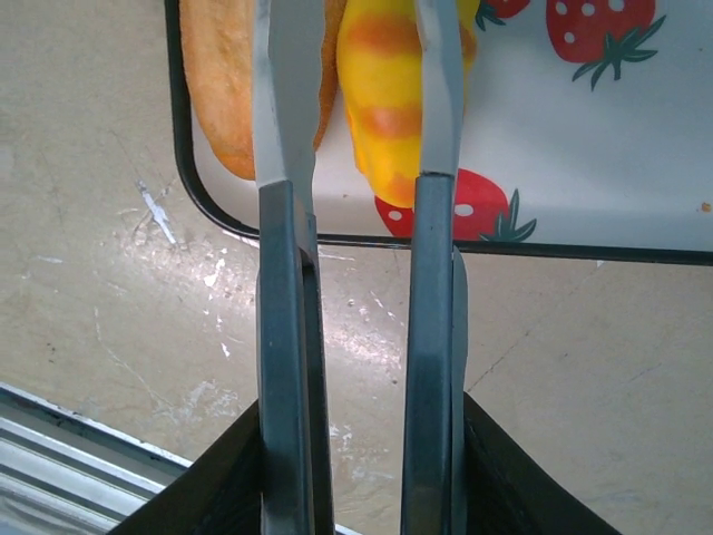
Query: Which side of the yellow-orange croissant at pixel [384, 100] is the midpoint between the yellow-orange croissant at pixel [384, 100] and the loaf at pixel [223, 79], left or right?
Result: Left
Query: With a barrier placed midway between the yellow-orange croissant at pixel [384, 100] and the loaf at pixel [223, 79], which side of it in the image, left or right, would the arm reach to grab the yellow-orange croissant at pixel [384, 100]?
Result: Right
